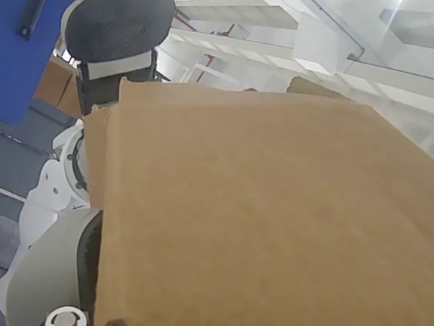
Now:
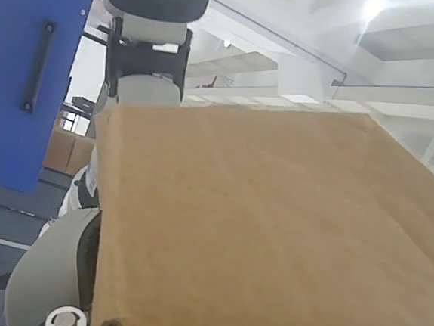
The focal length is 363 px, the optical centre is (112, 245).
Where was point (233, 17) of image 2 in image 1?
out of view
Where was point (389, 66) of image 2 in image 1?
[408, 51]
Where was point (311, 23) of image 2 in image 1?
out of view
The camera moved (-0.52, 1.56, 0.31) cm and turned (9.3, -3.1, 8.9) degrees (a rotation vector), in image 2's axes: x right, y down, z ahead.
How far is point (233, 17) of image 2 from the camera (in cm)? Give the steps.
Match in image 1: out of view, so can't triangulate
Depth by eye ≈ 518.7 cm
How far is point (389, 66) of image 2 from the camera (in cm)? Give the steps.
Match in image 1: (408, 51)
Lens distortion: too large to triangulate
Depth by eye ≈ 479.0 cm
